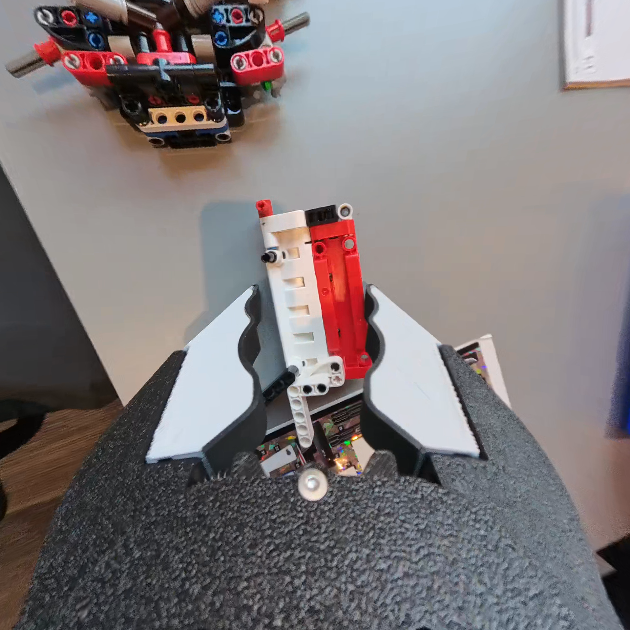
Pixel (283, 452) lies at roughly 0.167 metres from the camera.
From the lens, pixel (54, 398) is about 0.221 metres away.
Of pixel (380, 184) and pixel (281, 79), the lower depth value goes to pixel (281, 79).
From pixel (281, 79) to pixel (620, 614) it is 0.440 metres.
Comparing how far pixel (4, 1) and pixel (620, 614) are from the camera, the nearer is pixel (4, 1).
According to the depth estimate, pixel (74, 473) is 0.832 metres from the camera.
